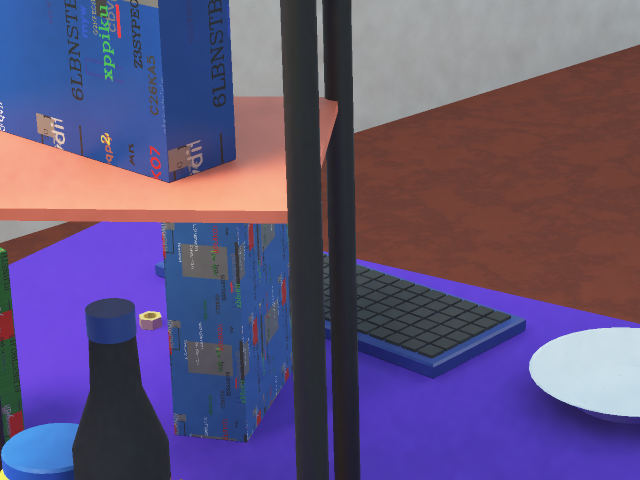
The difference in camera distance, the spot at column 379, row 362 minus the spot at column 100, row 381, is 46.7 cm.
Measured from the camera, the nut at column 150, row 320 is 157.6 cm away.
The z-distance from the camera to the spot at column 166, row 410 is 142.8 cm.
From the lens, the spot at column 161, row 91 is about 96.7 cm away.
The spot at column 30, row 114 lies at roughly 105.9 cm from the camera.
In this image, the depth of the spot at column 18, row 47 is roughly 104.8 cm.
